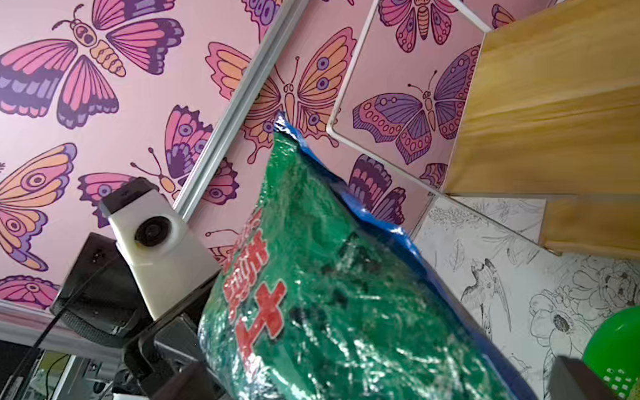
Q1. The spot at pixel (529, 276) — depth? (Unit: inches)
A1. Approximately 21.9 inches

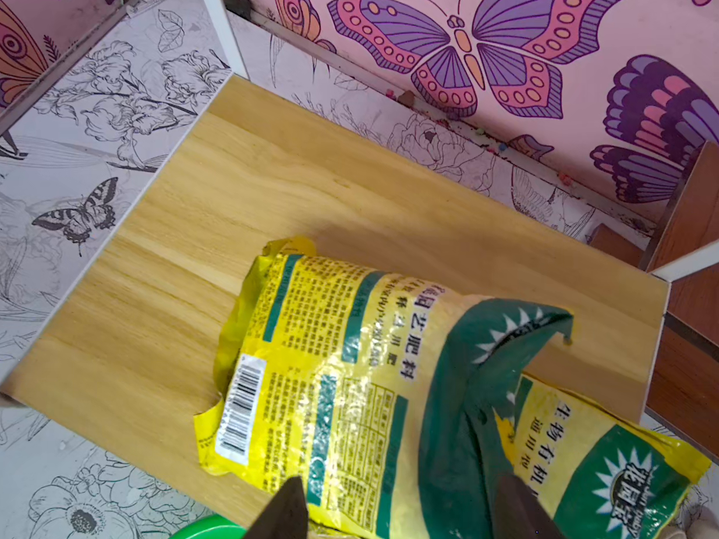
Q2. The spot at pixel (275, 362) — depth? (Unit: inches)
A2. Approximately 6.3 inches

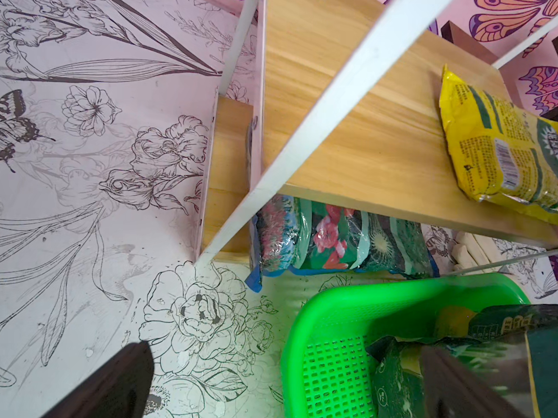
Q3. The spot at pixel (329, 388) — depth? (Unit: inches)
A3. Approximately 12.8 inches

